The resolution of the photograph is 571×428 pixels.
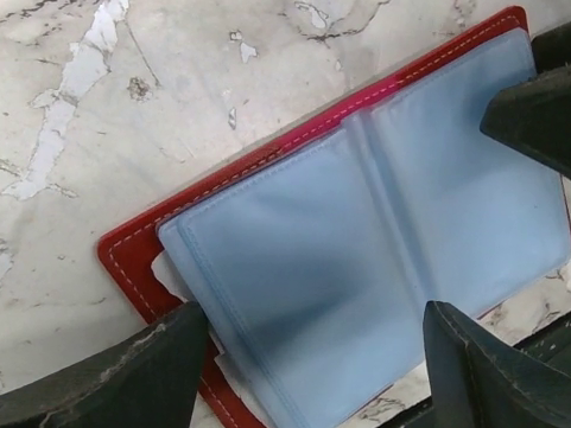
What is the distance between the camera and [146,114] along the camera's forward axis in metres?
0.139

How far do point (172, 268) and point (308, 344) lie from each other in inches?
1.96

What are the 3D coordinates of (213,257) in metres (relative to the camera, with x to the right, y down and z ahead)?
(-0.020, 0.013, 0.147)

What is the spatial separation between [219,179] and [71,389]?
0.077m

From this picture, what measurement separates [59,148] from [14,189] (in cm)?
1.4

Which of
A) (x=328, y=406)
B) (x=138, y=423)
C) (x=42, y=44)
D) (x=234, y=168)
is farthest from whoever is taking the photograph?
(x=328, y=406)

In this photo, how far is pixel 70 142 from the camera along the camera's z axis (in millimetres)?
134

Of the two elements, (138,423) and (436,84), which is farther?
(436,84)

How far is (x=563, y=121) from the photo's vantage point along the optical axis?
0.459 ft

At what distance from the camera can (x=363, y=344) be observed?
173mm

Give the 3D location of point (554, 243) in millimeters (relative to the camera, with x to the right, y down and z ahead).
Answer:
(109, 12, 198)

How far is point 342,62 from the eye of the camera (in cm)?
15.6

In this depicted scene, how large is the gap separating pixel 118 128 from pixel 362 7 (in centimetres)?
7.8

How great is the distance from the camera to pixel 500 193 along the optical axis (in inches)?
7.12

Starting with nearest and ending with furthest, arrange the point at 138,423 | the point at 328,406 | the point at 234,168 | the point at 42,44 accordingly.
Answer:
the point at 138,423, the point at 42,44, the point at 234,168, the point at 328,406

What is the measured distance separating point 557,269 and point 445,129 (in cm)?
10.2

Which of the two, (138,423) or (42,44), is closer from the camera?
(138,423)

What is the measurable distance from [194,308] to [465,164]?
0.102 meters

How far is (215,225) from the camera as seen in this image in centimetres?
14.6

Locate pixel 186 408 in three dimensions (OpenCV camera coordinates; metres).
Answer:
(-0.024, 0.048, 0.127)

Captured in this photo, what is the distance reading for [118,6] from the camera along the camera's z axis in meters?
0.131

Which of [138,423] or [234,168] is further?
[234,168]

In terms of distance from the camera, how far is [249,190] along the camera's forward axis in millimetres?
148
